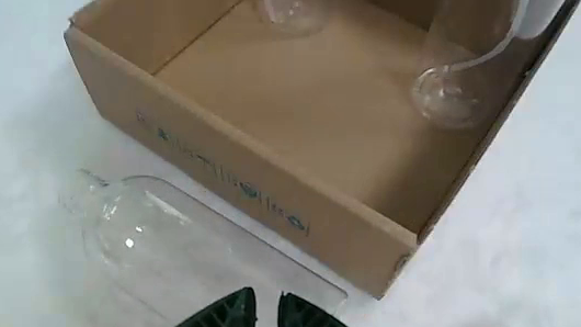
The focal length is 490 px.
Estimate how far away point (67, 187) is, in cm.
23.0
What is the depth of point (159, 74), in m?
0.267
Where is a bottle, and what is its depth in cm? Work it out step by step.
Location: (172, 254)
Opposite edges: (162, 315), (223, 217)
Size in pixels = sqrt((223 - 162)^2 + (315 - 217)^2) = 115 px
Real size: about 5.0 cm
Distance = focal length * real size / size in pixels = 490 * 5.0 / 115 = 21.3 cm
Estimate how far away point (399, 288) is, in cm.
20.6
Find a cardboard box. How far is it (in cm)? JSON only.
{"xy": [304, 130], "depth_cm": 25.0}
